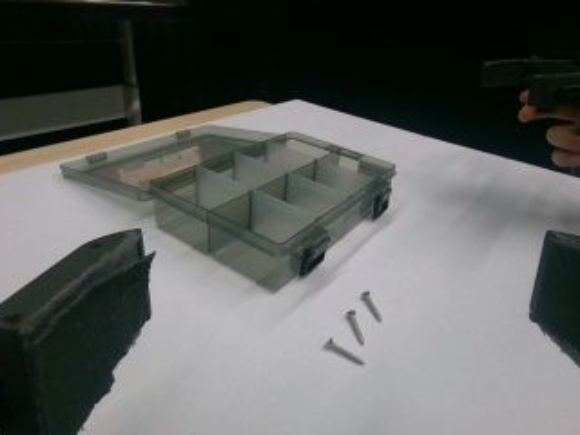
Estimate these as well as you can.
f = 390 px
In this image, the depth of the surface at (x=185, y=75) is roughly 200.0 cm.
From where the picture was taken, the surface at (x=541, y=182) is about 49.5 cm away.
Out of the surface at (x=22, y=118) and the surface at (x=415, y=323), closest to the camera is the surface at (x=415, y=323).
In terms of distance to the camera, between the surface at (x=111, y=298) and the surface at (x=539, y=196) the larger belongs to the surface at (x=539, y=196).
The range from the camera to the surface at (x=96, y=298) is 6.6 cm.
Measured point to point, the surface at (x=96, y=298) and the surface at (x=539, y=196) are 51.6 cm apart.
